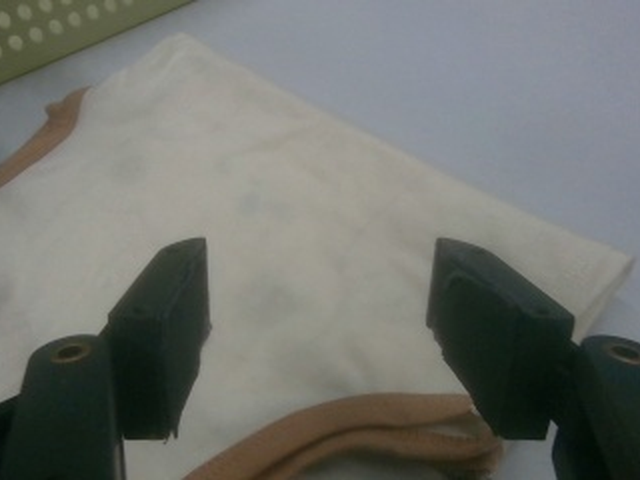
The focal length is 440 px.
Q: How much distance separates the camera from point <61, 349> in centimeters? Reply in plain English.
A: The camera is separated from point <61, 349> by 6.4 centimetres.
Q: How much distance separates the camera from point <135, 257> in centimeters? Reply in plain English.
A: The camera is separated from point <135, 257> by 18.5 centimetres.
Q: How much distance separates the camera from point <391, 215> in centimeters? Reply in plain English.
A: The camera is separated from point <391, 215> by 19.7 centimetres.
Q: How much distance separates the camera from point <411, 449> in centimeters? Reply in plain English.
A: The camera is separated from point <411, 449> by 12.4 centimetres.
